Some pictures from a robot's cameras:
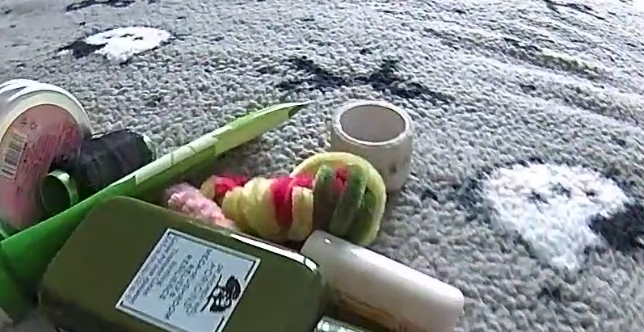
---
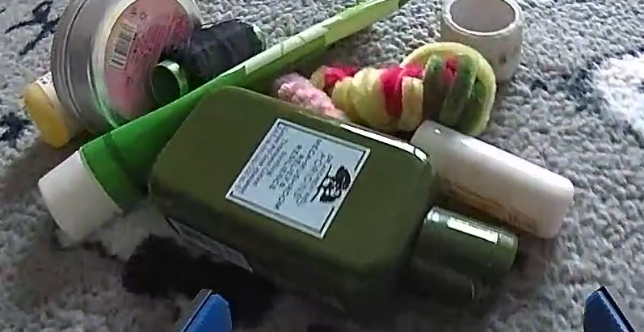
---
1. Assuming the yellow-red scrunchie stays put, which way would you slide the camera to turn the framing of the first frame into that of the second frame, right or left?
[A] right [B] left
[B]
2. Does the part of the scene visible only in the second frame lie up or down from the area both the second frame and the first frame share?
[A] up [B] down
[B]
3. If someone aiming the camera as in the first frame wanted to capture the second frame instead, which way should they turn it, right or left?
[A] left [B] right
[A]
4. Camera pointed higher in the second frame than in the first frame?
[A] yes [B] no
[B]
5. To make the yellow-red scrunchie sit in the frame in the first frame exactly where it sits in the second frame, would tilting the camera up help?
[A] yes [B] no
[B]
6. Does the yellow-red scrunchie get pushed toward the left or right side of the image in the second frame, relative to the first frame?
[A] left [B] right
[B]
